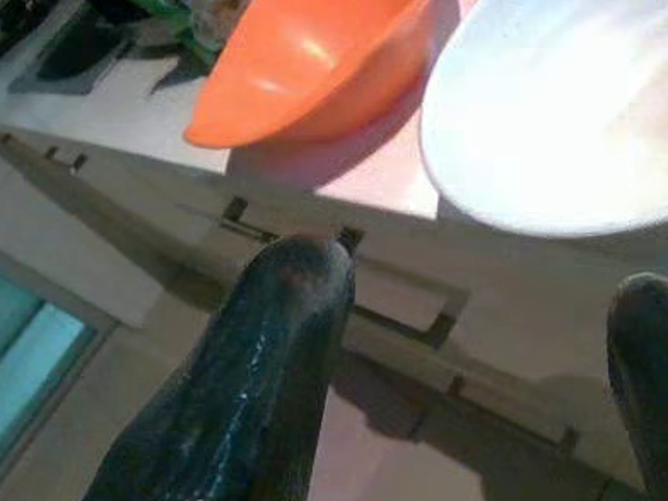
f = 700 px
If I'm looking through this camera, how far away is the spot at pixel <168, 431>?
roughly 63 millimetres
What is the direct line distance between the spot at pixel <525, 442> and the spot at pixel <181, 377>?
roughly 1025 millimetres
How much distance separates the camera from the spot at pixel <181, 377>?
roughly 70 millimetres
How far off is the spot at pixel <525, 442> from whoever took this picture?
roughly 1011 millimetres
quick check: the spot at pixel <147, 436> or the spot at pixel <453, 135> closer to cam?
the spot at pixel <147, 436>
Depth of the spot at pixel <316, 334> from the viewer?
roughly 84 millimetres
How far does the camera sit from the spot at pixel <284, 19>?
roughly 479 millimetres
